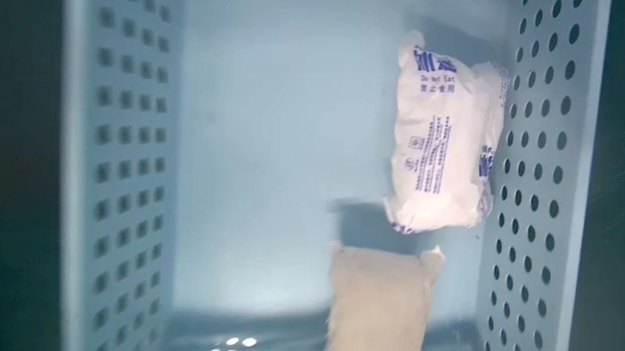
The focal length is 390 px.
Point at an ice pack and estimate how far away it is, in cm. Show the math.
Position in the image: (443, 141)
Edges: (393, 131), (499, 141)
Apparent size = √((499 - 393)² + (141 - 131)²) = 106 px
Real size ≈ 6.0 cm
Distance from the camera = focal length · real size / apparent size = 390 · 6.0 / 106 = 22.1 cm
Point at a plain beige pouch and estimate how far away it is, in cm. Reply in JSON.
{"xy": [372, 337], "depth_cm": 21.8}
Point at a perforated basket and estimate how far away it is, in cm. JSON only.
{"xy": [122, 160], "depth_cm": 18.5}
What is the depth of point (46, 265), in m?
0.236
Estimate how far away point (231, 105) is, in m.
0.235
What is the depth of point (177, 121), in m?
0.230
